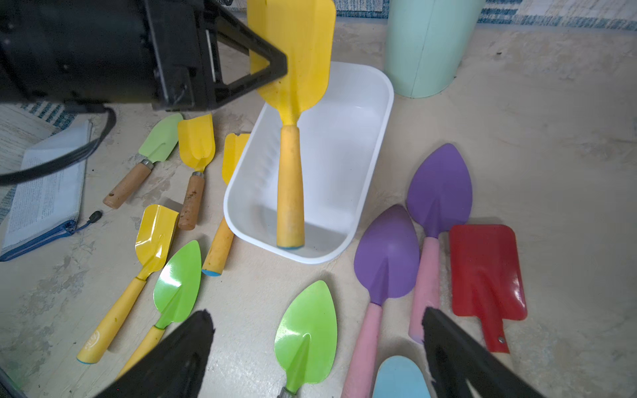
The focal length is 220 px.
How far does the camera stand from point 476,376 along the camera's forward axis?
0.07 meters

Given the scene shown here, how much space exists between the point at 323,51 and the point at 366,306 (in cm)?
26.3

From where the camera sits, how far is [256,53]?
0.620 ft

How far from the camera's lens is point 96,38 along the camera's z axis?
117 mm

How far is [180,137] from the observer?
0.39m

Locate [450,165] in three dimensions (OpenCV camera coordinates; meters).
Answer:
(0.179, -0.039, 0.293)

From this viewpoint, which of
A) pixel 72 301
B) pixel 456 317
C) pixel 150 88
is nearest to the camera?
pixel 150 88

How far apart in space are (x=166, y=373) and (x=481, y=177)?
353 millimetres

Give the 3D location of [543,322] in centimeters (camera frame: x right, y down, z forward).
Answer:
(23.7, 12.1, 23.0)

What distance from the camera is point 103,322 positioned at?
29.8 centimetres

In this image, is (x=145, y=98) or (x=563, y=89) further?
(x=563, y=89)

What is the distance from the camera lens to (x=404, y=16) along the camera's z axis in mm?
268

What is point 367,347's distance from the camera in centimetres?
23.5

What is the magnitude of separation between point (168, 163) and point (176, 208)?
9.0cm

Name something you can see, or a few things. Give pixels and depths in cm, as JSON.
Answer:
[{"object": "yellow shovel", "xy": [291, 186], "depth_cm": 19.6}, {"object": "green shovel", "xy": [306, 334], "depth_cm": 26.6}, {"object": "white storage box", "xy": [341, 155], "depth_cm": 34.0}]

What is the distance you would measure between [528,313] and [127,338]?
50.0 centimetres

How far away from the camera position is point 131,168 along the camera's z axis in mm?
420

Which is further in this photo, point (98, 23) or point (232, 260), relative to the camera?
point (232, 260)
